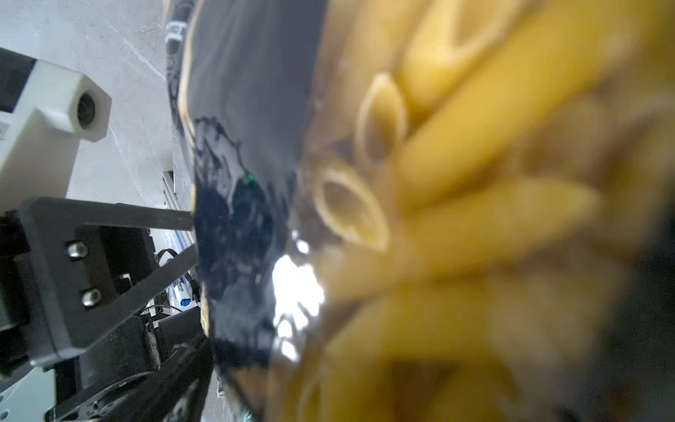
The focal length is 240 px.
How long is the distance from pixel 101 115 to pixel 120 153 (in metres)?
0.358

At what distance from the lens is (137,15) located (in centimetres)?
34.1

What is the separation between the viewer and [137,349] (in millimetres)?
275

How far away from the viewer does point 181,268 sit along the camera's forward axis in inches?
5.81

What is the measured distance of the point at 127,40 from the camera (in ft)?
1.148

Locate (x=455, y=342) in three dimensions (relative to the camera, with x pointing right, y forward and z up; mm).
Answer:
(36, 64, -33)

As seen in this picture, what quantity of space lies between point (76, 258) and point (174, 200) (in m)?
0.375

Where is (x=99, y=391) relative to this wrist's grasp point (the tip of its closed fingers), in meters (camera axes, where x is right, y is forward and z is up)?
(-0.231, 0.149, -0.124)

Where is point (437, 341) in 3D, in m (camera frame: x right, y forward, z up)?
(0.031, 0.065, -0.033)

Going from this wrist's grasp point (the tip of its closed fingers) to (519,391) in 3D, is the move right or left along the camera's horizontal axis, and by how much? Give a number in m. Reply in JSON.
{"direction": "right", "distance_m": 0.048}

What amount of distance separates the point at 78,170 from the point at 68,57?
0.168 metres

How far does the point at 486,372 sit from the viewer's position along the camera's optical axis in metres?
0.060

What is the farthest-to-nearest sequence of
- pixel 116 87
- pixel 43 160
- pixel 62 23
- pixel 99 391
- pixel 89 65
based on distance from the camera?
1. pixel 116 87
2. pixel 89 65
3. pixel 62 23
4. pixel 99 391
5. pixel 43 160

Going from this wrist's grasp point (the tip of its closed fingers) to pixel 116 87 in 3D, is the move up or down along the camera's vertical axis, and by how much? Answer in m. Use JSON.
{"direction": "up", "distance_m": 0.235}

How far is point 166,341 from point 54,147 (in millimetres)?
267

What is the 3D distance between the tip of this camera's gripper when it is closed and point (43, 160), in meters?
0.170

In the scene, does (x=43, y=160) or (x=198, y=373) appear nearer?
(x=198, y=373)

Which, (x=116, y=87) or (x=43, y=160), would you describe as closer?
(x=43, y=160)

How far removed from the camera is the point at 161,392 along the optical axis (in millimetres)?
65

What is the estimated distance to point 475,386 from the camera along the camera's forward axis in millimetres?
61

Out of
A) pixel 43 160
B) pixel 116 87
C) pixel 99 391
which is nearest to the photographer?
pixel 43 160

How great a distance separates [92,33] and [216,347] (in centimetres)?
46.1

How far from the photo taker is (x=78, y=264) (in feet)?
0.378

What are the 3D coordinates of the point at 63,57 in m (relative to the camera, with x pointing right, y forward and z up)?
(-0.356, 0.323, 0.199)

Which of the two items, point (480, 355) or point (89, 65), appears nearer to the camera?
point (480, 355)

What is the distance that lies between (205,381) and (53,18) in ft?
1.537

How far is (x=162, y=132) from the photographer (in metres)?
0.447
